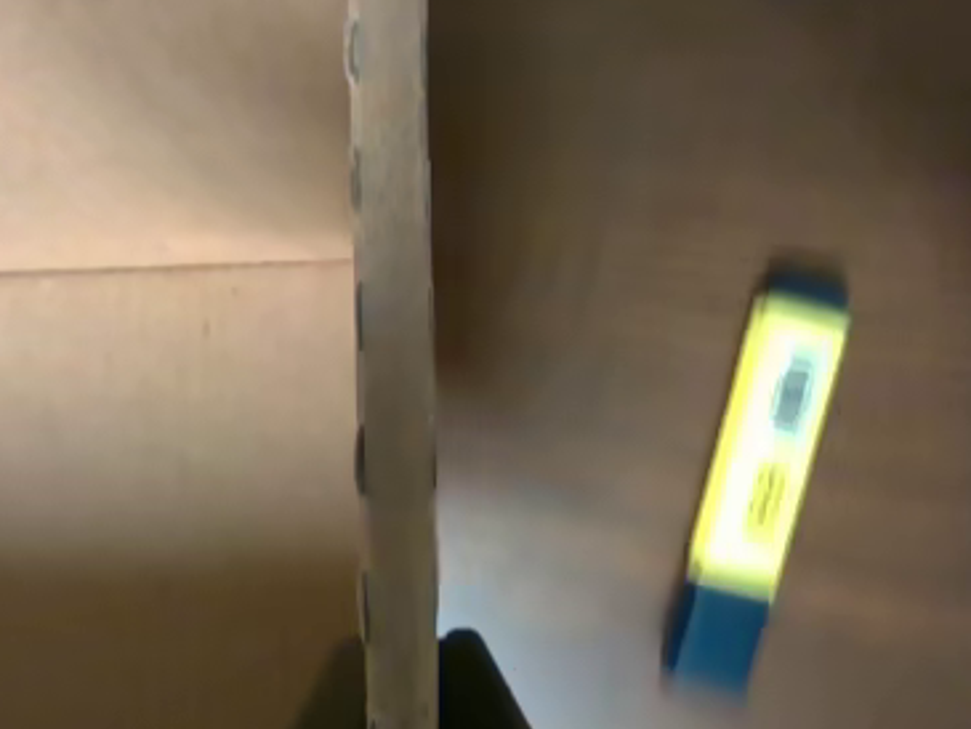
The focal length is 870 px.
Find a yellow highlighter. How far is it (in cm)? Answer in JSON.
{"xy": [796, 320], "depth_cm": 23.0}
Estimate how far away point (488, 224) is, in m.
0.25
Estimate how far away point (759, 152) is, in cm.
24.0
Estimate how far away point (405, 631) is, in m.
0.07
